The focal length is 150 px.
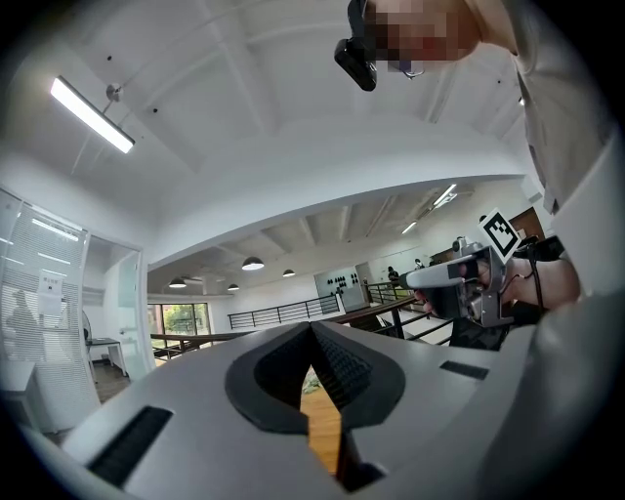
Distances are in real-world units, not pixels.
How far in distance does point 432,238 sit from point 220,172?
778.8 centimetres

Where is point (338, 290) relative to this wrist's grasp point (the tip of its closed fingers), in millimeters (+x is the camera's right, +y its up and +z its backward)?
(1313, -1905, -6800)

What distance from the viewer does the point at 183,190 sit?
6.365 feet

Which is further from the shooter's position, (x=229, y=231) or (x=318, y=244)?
(x=318, y=244)

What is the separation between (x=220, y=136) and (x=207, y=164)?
53.2cm

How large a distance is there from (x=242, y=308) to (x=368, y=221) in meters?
7.104

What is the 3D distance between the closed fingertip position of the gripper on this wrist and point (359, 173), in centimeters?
173.4

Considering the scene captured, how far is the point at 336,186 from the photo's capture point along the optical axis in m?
1.487

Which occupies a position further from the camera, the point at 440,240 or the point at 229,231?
the point at 440,240

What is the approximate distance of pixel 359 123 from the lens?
1678mm

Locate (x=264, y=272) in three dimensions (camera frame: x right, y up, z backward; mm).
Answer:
(-2264, -1104, -6880)

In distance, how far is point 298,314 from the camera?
6586 mm

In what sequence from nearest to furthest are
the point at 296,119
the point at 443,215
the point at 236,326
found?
the point at 296,119 < the point at 443,215 < the point at 236,326

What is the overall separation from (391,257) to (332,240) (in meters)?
2.941

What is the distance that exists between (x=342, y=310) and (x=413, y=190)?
17.612ft

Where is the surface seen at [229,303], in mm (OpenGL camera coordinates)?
(-4241, -2752, -6806)

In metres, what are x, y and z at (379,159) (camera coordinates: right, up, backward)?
(0.811, 1.078, -1.496)

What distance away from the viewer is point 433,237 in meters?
5.466

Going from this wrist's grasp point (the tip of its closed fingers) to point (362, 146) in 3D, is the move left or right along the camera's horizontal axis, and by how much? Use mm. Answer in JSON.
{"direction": "right", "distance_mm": 642}

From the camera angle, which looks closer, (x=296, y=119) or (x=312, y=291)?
(x=296, y=119)

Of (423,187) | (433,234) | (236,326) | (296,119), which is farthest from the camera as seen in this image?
(236,326)

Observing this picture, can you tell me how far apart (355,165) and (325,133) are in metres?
0.744

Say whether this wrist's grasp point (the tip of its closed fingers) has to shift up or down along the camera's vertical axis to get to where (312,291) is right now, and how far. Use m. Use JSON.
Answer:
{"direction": "down", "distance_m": 1.889}

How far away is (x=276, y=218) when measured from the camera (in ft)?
5.110

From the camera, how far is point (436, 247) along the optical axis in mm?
5406

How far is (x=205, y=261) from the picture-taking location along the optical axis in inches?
195.54

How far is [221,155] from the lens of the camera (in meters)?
1.975
